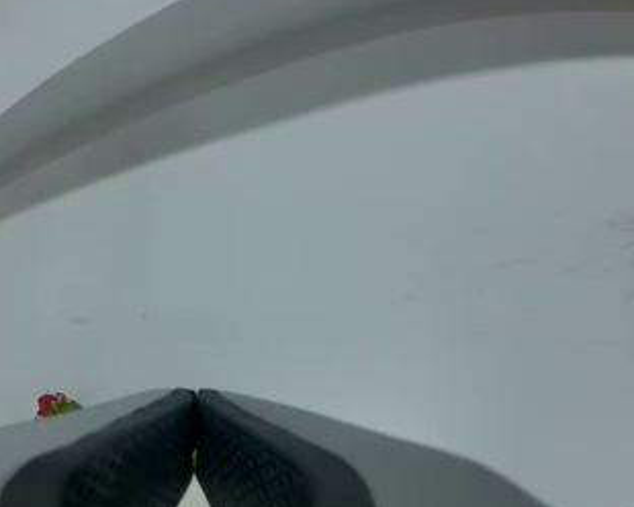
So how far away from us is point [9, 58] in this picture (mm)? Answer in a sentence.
The estimated depth of point [9, 58] from the camera is 346 millimetres.
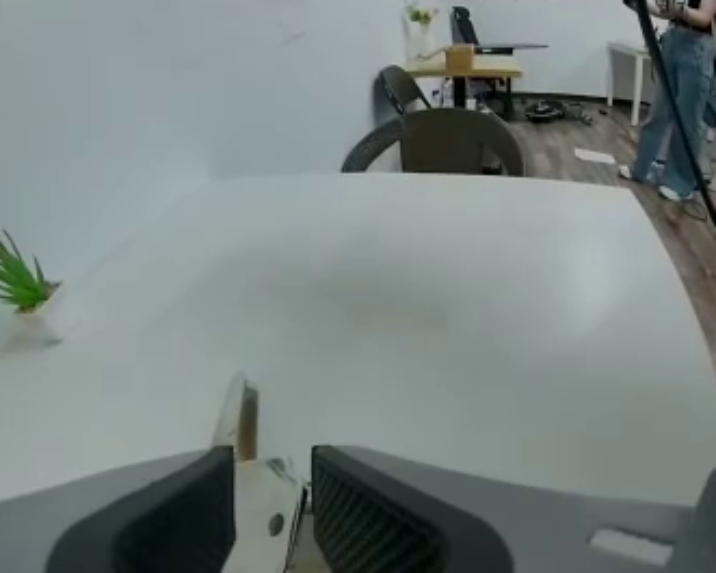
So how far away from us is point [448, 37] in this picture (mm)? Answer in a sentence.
The estimated depth of point [448, 37] from the camera is 3097 millimetres.
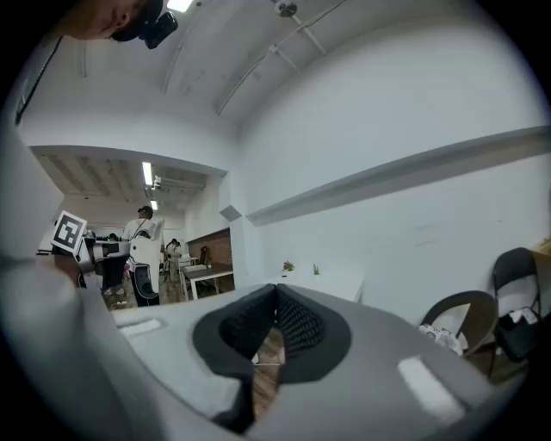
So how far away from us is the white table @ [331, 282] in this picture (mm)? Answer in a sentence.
The estimated depth of the white table @ [331, 282] from the camera is 859 millimetres.
